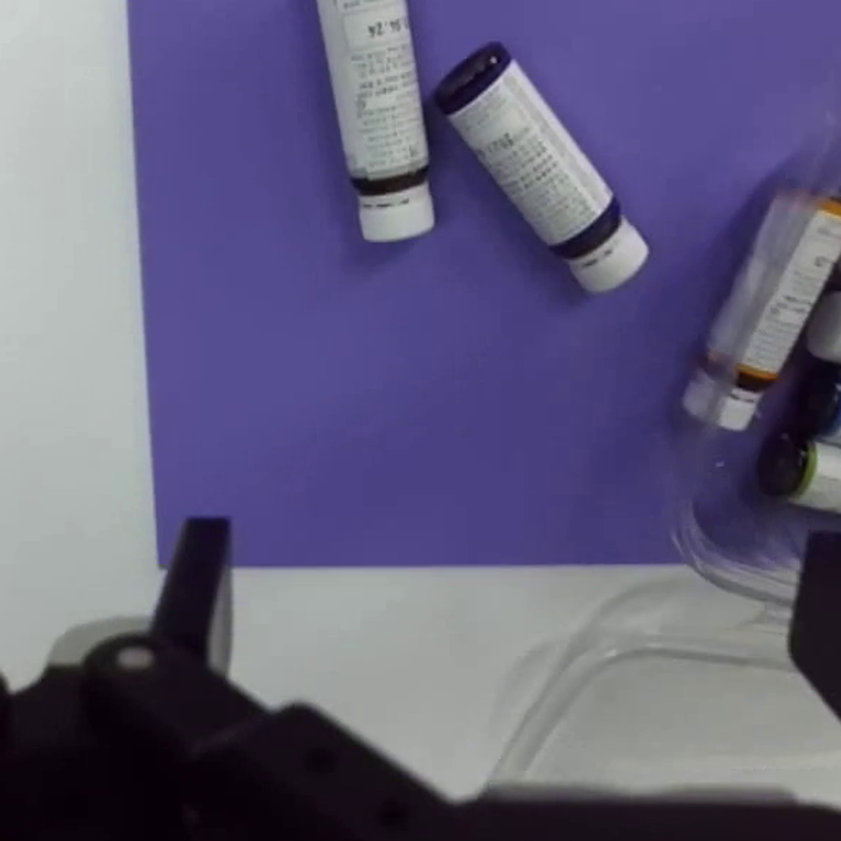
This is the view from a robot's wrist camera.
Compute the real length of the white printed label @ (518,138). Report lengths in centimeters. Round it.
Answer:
5 cm.
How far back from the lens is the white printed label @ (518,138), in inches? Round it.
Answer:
12 in.
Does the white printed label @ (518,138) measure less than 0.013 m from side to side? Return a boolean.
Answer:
False
